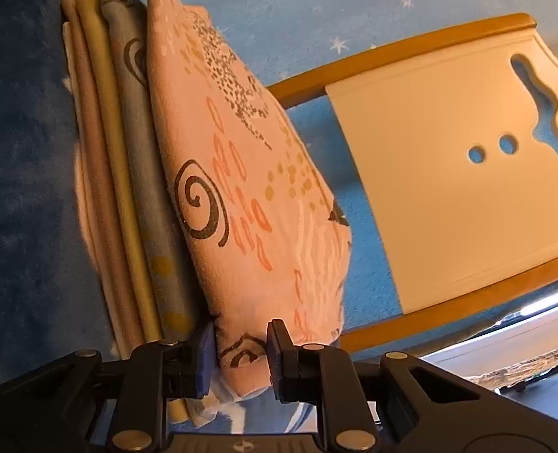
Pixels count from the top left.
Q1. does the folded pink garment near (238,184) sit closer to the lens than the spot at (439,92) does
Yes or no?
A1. Yes

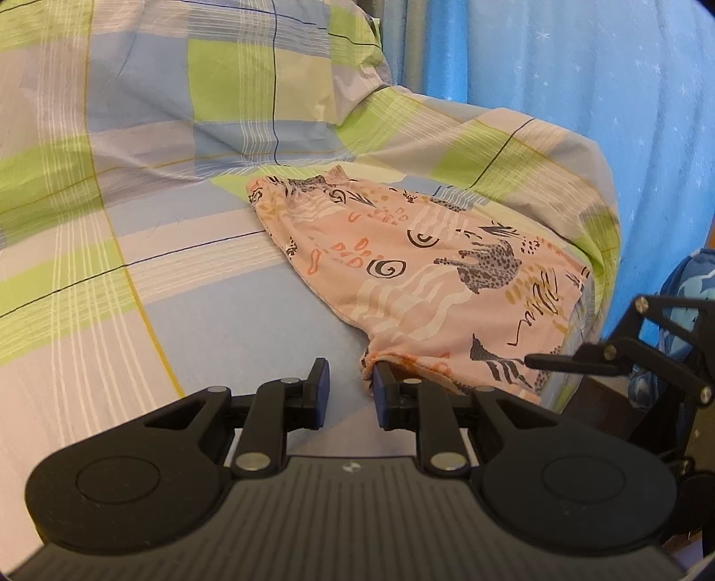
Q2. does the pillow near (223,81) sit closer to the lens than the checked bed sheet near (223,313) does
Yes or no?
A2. No

